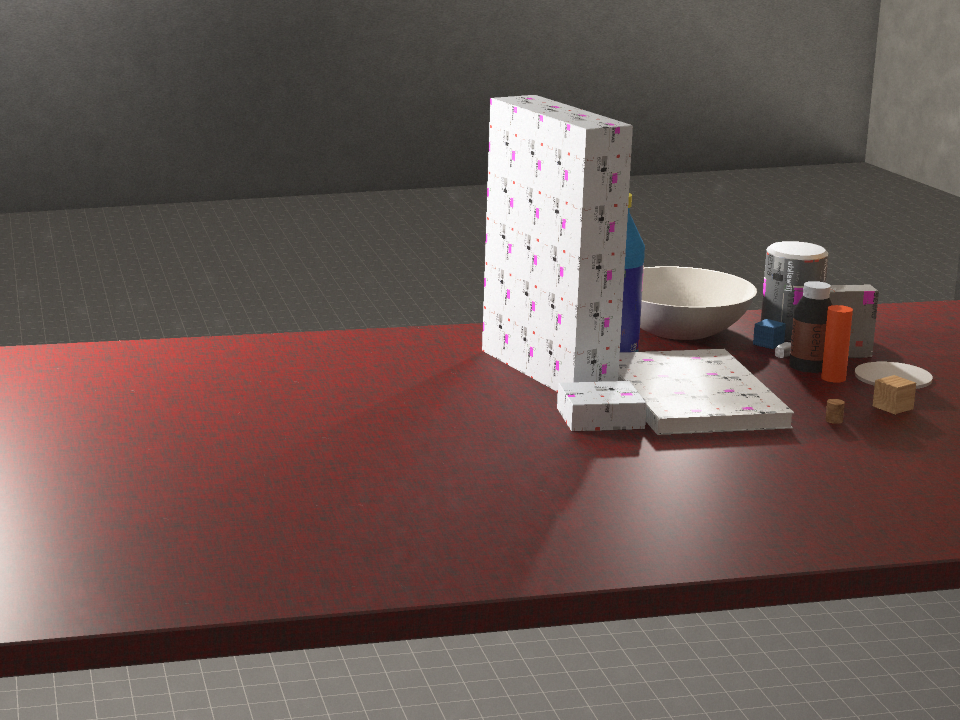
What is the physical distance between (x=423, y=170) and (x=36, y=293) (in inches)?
62.46

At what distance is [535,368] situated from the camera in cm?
204.9

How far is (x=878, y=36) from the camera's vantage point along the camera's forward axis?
6243 mm

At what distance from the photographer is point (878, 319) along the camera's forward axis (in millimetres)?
2323

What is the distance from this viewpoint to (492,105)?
2.053 meters

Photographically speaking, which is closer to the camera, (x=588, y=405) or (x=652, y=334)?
(x=588, y=405)

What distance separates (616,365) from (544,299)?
0.107 m

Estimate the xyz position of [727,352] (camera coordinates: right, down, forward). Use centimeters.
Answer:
(28.6, -0.9, 211.4)

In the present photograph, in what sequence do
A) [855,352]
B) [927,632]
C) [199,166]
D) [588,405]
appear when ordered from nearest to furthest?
[588,405], [855,352], [927,632], [199,166]

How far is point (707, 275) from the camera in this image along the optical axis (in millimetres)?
2308

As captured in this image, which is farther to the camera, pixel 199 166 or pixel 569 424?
pixel 199 166

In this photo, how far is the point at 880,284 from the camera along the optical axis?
15.996 feet

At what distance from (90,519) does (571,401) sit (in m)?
0.522

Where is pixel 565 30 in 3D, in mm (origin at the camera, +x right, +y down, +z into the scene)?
(271, -1044, 5804)

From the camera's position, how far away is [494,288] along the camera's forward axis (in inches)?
82.81

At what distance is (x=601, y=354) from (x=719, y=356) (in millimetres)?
177

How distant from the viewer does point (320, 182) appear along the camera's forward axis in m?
5.648
